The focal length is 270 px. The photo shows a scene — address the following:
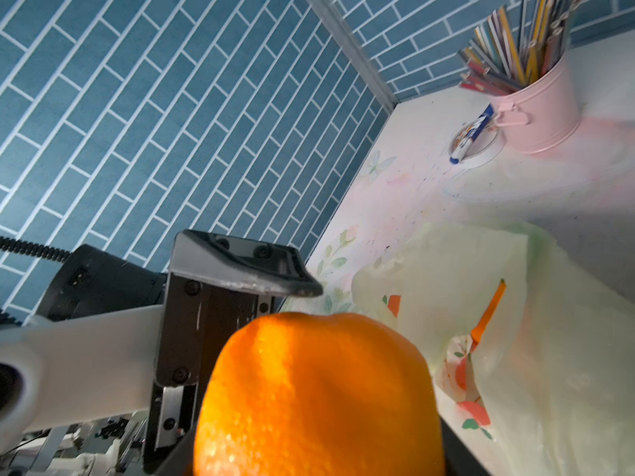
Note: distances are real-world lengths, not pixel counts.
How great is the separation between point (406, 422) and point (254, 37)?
0.785m

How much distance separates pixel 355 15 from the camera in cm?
70.7

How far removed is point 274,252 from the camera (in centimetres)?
13.0

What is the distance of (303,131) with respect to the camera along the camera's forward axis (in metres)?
0.758

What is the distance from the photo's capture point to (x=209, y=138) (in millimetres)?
640

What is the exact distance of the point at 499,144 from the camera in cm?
48.0

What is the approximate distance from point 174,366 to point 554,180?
51.0 centimetres

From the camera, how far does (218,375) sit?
0.066m

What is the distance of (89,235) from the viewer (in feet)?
1.814

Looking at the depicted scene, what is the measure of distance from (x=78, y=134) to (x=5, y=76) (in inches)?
4.50

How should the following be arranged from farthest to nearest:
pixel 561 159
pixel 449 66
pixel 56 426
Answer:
1. pixel 449 66
2. pixel 561 159
3. pixel 56 426

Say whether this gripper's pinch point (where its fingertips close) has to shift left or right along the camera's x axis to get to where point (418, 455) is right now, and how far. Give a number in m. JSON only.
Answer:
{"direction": "right", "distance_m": 0.025}

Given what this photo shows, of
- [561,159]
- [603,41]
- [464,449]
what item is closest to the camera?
[464,449]

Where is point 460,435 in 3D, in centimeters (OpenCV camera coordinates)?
(3.7, 4.8, 6.8)

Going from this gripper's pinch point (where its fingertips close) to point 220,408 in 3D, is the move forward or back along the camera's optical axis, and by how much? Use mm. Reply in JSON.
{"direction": "back", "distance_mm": 33}

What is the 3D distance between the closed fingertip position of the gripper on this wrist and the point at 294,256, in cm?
6.1

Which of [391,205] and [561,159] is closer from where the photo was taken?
[561,159]

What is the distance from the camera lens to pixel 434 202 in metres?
0.536

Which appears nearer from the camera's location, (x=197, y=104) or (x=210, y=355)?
(x=210, y=355)

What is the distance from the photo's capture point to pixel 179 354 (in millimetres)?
114

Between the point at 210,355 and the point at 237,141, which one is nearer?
the point at 210,355

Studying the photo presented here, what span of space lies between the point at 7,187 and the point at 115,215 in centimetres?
16.2

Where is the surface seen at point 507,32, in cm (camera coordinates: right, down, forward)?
(26.3, -26.8, 38.8)

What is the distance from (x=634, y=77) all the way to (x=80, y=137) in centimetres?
91.6

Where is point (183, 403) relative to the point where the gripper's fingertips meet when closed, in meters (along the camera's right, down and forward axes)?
(-0.058, 0.015, 0.024)

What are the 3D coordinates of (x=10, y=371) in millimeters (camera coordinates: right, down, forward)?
(-101, 41, 85)

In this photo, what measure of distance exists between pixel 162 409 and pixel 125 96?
63.8cm
